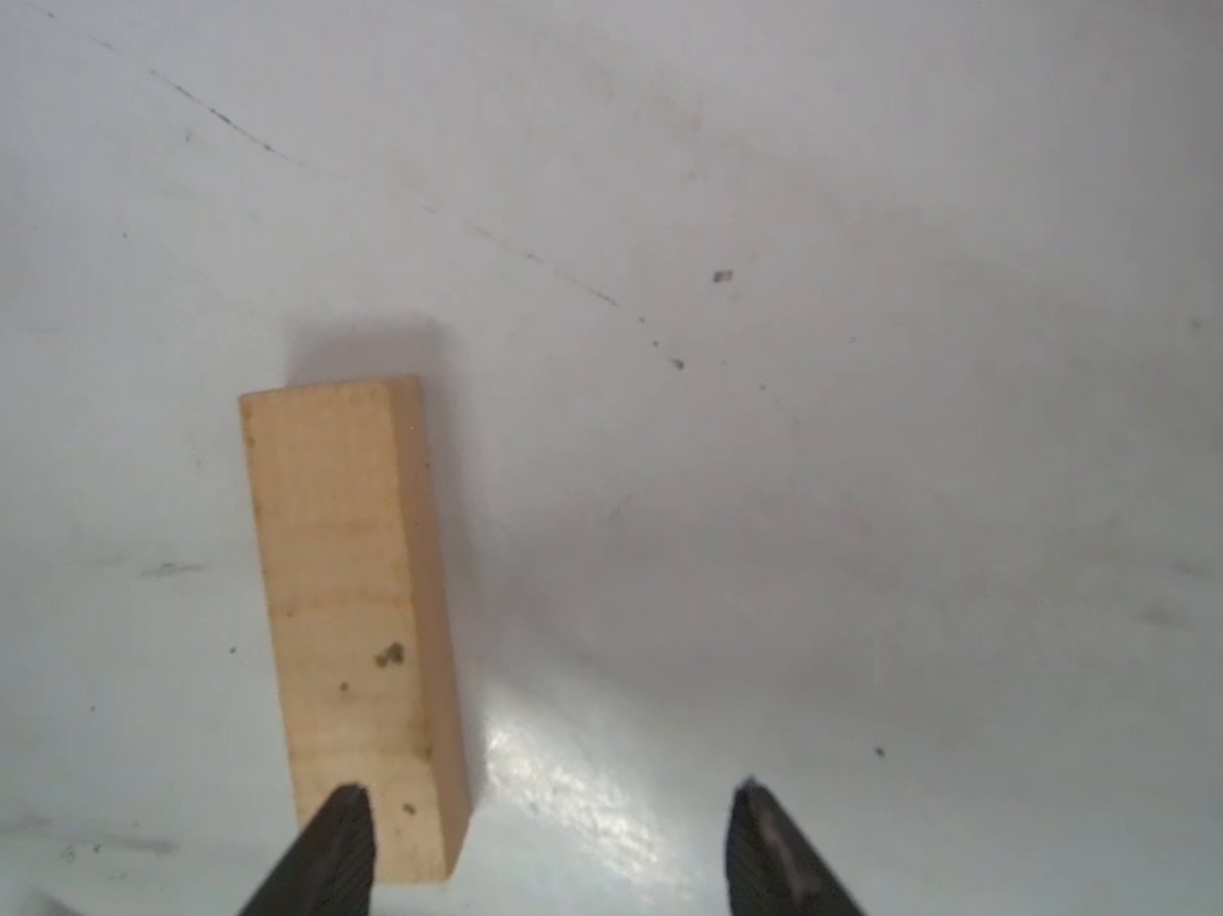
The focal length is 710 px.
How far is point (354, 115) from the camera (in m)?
0.11
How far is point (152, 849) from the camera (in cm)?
13.6
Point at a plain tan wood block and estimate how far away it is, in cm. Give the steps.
Pixel: (358, 610)
Opposite edges: (328, 384), (393, 883)
Size in the image = √((393 − 328)² + (883 − 384)²) = 503 px
Physical size ≈ 7.5 cm
Distance = focal length × physical size ÷ size in the image = 710 × 7.5 ÷ 503 = 10.6 cm
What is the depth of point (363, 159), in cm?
11.5
